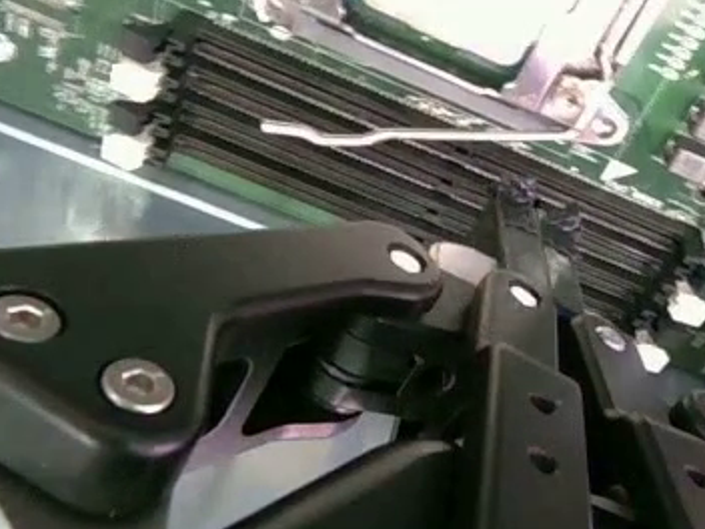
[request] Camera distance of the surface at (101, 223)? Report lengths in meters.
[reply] 0.207 meters
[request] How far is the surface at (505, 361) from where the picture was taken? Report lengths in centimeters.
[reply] 9.4 centimeters
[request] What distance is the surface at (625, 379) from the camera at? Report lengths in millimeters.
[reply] 111 millimeters
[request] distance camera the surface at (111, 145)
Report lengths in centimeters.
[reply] 20.2 centimeters
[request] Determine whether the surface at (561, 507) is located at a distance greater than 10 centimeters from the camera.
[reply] no
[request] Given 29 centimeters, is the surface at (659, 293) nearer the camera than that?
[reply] yes
